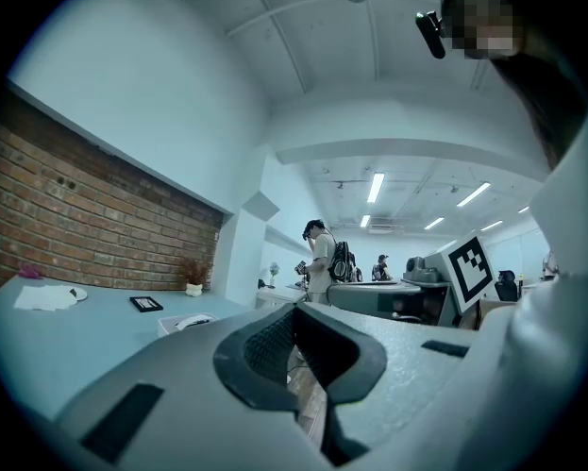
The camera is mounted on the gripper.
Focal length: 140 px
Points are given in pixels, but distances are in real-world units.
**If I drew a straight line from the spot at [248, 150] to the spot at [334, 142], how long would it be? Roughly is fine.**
0.8 meters

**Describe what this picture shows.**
A wide-angle view from a gripper shows a tabletop with a few small items in a bright room, with a brick wall on the left and people standing in the background.

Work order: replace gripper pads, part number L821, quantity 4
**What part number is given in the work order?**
The part number is L821.

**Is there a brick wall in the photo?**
Yes, on the left.

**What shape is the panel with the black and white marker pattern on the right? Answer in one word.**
Square

